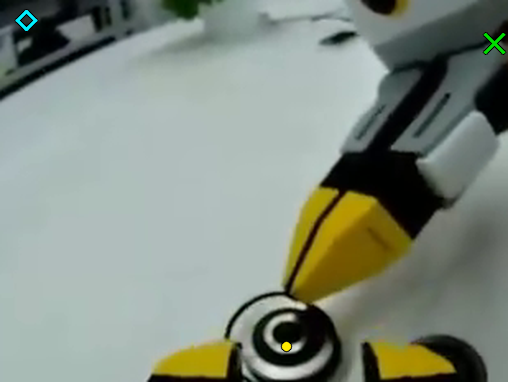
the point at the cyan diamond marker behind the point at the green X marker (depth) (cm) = 185.7
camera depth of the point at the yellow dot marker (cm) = 13.4
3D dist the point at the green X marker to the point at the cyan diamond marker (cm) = 285.5
